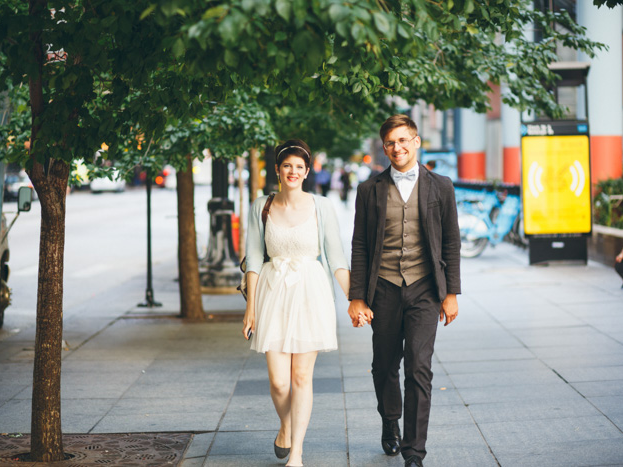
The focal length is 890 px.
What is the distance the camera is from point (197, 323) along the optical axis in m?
11.2

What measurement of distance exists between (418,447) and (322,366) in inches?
137

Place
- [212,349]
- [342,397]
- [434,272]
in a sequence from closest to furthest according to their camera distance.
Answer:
[434,272] → [342,397] → [212,349]

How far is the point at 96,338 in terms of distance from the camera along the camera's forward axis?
10250 mm

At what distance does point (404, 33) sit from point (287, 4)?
527 millimetres

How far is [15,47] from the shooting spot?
497 centimetres

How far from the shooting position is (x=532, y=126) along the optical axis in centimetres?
1465

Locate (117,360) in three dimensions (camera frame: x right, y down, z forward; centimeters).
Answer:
(-194, 127, 886)

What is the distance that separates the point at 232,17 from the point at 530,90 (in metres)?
7.24

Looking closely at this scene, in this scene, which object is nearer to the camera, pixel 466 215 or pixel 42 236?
pixel 42 236

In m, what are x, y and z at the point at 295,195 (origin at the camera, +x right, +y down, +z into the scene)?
(-0.09, -0.22, 5.15)

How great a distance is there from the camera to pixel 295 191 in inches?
202

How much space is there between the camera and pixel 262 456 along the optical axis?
17.9 ft

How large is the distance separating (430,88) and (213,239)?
249 inches

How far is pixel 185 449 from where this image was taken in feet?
18.7

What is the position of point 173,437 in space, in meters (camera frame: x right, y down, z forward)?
(-0.93, 1.37, 5.98)

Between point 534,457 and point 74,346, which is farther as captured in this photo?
point 74,346

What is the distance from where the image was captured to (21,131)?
8783mm

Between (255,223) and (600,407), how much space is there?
9.31 feet

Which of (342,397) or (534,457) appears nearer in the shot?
(534,457)

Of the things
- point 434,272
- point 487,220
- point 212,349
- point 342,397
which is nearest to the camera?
point 434,272

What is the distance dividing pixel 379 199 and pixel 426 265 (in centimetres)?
46

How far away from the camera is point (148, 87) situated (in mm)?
5761
